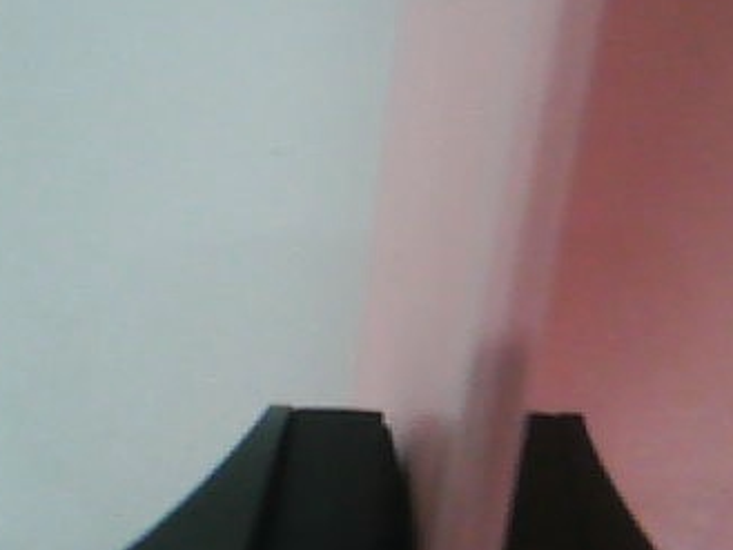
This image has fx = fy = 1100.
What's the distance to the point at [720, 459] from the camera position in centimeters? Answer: The point at [720, 459] sits about 19.4 cm away.
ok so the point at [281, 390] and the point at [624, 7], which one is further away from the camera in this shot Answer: It's the point at [281, 390].
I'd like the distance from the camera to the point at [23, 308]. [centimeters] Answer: I'd say 20.7 cm.
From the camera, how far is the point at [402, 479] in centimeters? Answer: It's about 10.9 cm away.
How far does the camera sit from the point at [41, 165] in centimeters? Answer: It's about 20.0 cm away.
